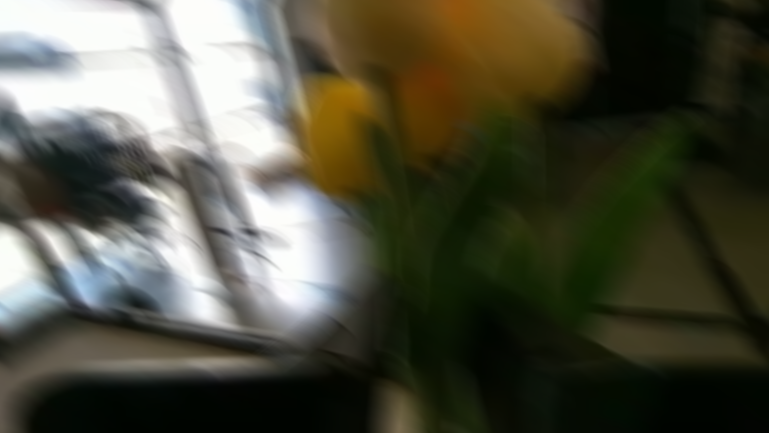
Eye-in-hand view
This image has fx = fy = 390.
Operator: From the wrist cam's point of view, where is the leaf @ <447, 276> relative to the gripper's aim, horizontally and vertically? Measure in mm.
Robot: About 1mm right and 15mm up.
